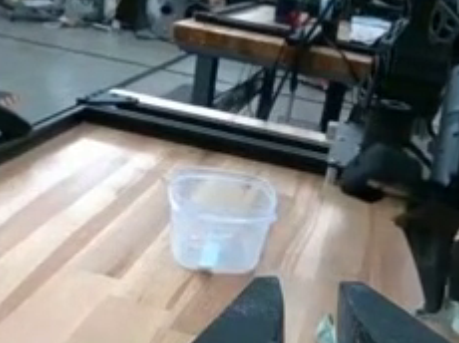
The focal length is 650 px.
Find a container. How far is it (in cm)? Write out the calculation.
Pixel: (234, 216)
Edge pixels: (171, 217), (270, 226)
Size in the image = √((270 − 171)² + (226 − 217)²) = 99 px
Physical size ≈ 7.6 cm
Distance from the camera = focal length × physical size / size in the image = 650 × 7.6 / 99 = 49.9 cm
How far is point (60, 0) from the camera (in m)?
5.111
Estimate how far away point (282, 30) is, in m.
1.908
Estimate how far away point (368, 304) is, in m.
0.096
